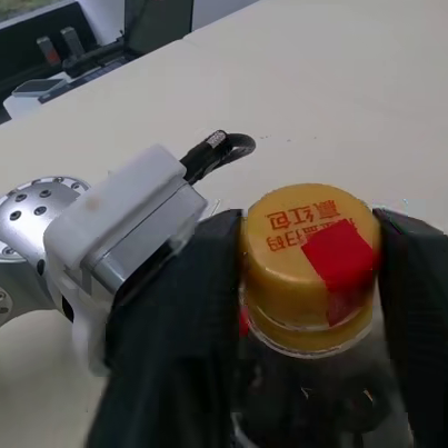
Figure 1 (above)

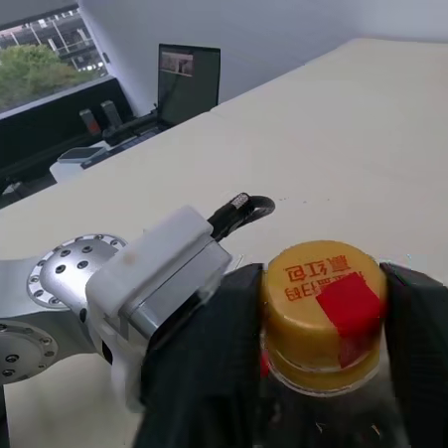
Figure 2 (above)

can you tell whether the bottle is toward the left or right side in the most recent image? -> right
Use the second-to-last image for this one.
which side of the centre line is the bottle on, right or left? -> right
